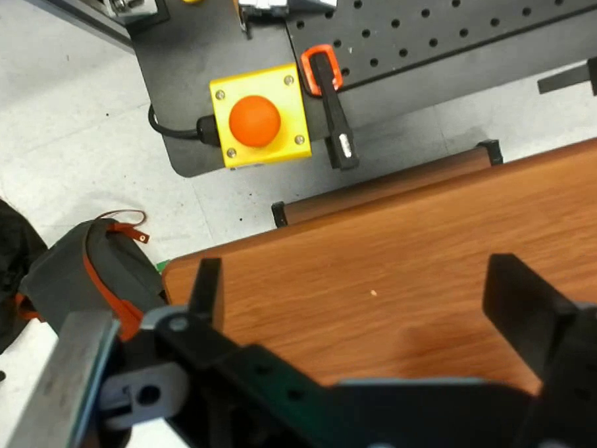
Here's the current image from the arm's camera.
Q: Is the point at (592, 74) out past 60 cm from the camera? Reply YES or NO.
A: NO
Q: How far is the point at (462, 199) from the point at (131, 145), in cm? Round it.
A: 99 cm
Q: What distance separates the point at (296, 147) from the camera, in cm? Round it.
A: 40 cm
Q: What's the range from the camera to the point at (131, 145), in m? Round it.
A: 1.22 m
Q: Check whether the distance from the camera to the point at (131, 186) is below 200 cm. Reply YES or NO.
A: YES
